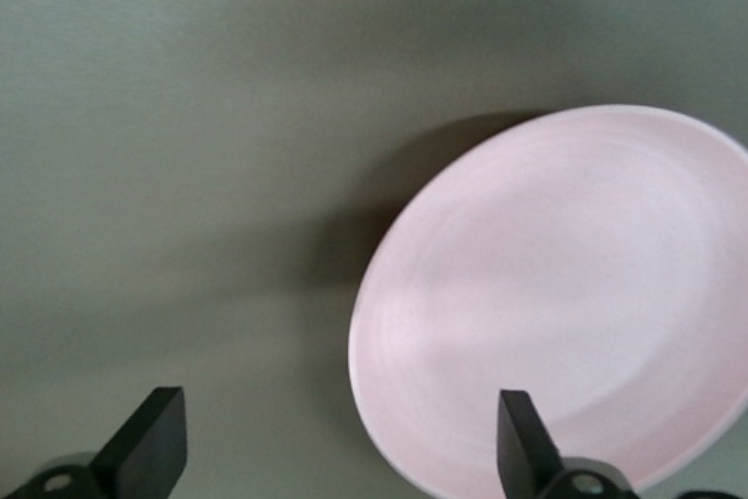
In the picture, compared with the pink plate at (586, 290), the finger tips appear lower.
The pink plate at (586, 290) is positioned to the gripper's right.
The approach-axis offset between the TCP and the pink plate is 11.3 cm.
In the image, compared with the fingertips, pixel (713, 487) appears lower.
